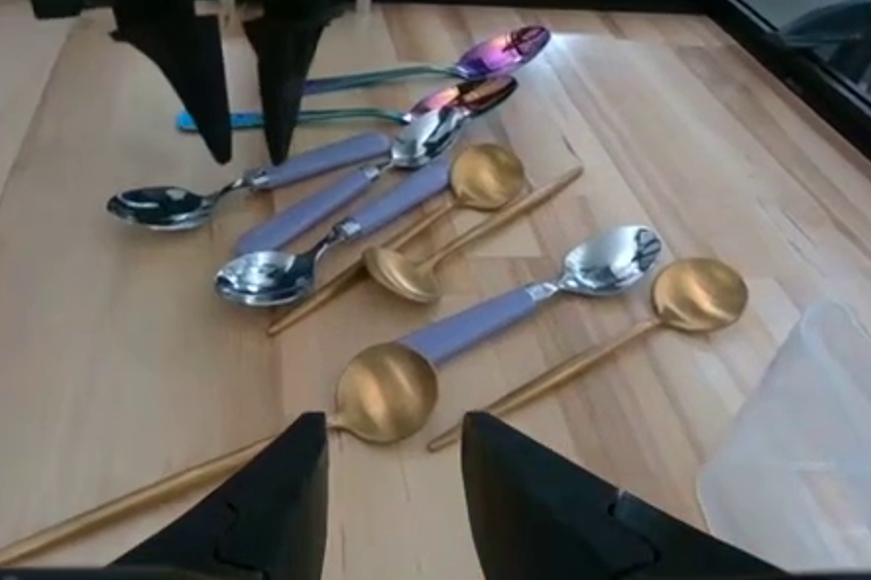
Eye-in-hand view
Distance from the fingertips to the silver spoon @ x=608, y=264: 22.4 cm.
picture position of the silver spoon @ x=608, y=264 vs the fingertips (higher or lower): Higher.
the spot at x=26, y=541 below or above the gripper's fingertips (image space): Below.
